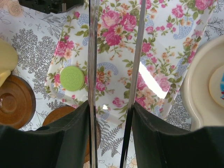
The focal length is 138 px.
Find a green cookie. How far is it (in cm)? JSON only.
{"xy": [72, 78], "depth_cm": 24.4}
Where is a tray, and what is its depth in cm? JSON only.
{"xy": [115, 42], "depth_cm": 23.4}
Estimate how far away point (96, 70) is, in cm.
23.3
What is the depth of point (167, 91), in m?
0.230
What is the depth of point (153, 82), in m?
0.231
